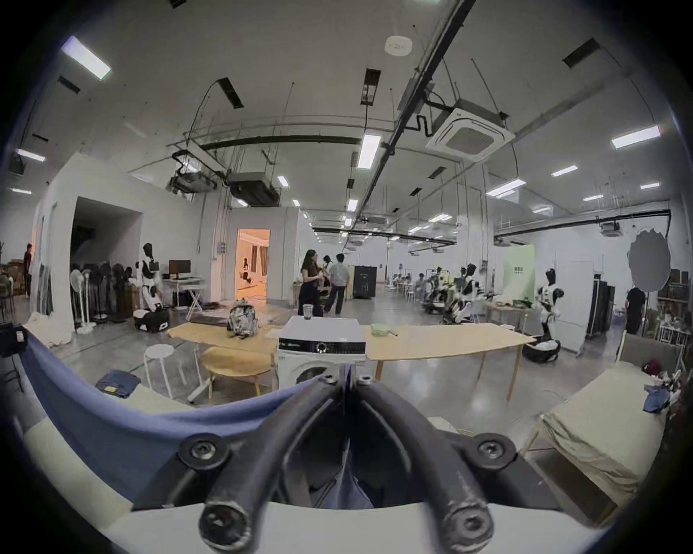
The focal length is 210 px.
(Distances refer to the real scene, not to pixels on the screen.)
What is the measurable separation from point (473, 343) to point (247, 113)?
650.3cm

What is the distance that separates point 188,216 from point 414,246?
314.05 inches

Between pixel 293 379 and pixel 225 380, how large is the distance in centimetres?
123.3

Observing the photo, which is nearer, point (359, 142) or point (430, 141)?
point (430, 141)

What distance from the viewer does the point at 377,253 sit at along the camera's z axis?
795.3cm

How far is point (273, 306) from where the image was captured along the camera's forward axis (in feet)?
18.496

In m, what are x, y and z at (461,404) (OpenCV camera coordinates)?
(1.221, 1.352, 1.677)

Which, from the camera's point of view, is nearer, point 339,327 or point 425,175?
point 339,327

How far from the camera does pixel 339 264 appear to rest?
17.798 feet

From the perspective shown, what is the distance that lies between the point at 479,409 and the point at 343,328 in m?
1.692

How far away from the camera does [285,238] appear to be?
604.4 centimetres

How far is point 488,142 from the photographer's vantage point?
6.809ft

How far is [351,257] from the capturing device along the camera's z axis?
26.116ft

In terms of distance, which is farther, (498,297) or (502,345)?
(498,297)

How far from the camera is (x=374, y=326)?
1.833 meters

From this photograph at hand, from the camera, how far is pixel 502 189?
11.701ft

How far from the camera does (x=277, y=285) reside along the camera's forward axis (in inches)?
238.26

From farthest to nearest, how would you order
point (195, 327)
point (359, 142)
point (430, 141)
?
1. point (359, 142)
2. point (430, 141)
3. point (195, 327)

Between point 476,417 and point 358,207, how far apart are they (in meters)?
7.188

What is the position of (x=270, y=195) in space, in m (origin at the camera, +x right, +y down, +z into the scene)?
(-2.178, -2.353, 5.376)

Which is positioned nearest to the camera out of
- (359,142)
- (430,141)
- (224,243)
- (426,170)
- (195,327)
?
(195,327)

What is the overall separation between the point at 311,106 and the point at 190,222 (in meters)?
4.600

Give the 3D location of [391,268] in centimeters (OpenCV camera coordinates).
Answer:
(177.1, -33.9, 788.1)
